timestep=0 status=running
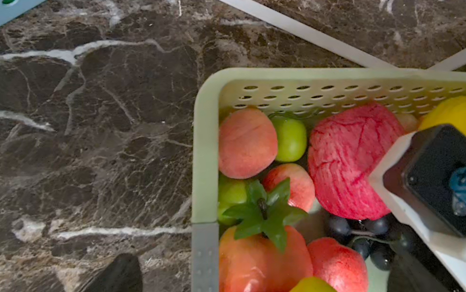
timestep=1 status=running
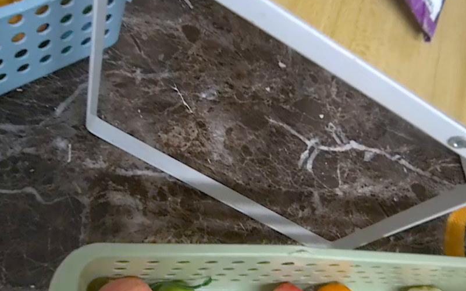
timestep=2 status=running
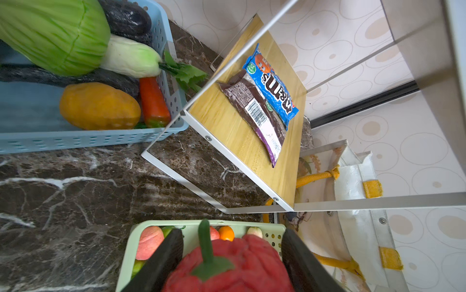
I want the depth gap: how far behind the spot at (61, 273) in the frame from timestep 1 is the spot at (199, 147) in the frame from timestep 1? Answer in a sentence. The distance from the camera to the spot at (199, 147) in the frame from timestep 1 exceeds that to the spot at (61, 273) in the frame from timestep 1 by 14.0cm.
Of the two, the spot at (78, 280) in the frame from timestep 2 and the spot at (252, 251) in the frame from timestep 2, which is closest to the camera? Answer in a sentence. The nearer to the camera, of the spot at (78, 280) in the frame from timestep 2 and the spot at (252, 251) in the frame from timestep 2, is the spot at (252, 251) in the frame from timestep 2.
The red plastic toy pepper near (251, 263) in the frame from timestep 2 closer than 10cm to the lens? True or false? True.
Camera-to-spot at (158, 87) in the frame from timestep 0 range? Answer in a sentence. The spot at (158, 87) in the frame from timestep 0 lies at roughly 23.0cm from the camera.
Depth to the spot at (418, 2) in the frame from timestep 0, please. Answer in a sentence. The z-distance from the camera to the spot at (418, 2) in the frame from timestep 0 is 27.5cm.
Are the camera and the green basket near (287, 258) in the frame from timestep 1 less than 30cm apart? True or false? True.
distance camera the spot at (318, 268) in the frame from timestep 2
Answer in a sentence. From the lens, the spot at (318, 268) in the frame from timestep 2 is about 6.5cm away.
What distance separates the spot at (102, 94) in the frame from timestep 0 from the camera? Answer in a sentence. Looking through the camera, the spot at (102, 94) in the frame from timestep 0 is about 22.4cm away.
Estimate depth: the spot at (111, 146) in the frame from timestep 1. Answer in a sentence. The spot at (111, 146) in the frame from timestep 1 is at a depth of 27.8cm.
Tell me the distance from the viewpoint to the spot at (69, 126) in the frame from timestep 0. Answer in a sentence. The distance between the lens and the spot at (69, 126) in the frame from timestep 0 is 21.9cm.
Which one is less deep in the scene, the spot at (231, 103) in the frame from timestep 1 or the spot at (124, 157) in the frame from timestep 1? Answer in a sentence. The nearer to the camera, of the spot at (231, 103) in the frame from timestep 1 and the spot at (124, 157) in the frame from timestep 1, is the spot at (124, 157) in the frame from timestep 1.
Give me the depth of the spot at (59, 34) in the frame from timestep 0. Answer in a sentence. As far as I can tell, the spot at (59, 34) in the frame from timestep 0 is 22.3cm from the camera.
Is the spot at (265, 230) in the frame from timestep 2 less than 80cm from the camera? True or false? True.
